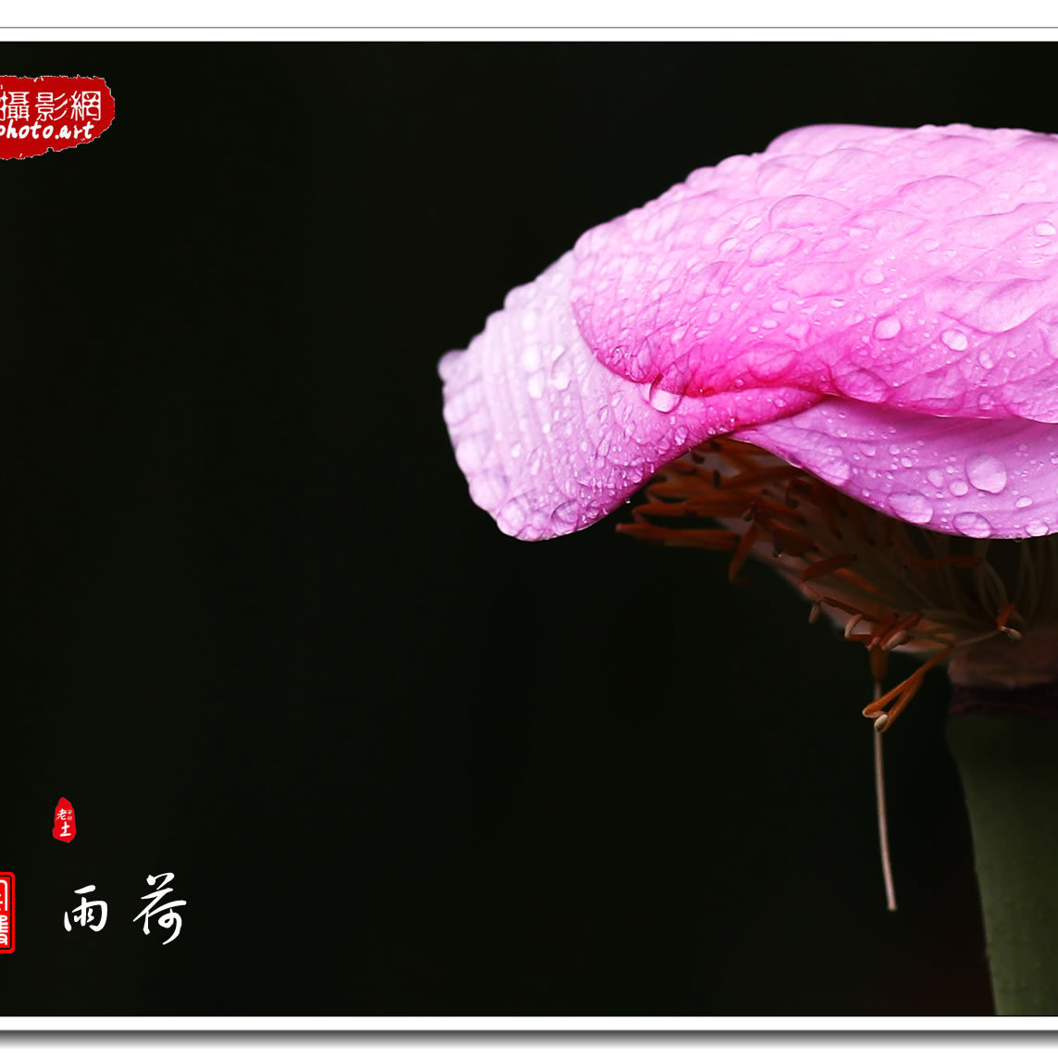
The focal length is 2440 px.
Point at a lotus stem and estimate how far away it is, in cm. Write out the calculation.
Location: (1027, 846)
Endpoints: (1005, 690), (1050, 1013)
Span in the image = √((1050 − 1005)² + (1013 − 690)²) = 326 px
Actual span ≈ 3.5 cm
Distance = focal length × actual span / span in the image = 2440 × 3.5 / 326 = 26.2 cm
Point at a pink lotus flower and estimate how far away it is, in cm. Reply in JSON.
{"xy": [974, 400], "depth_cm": 21.7}
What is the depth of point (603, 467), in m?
0.224
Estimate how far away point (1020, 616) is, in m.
0.254
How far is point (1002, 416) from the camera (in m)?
0.216
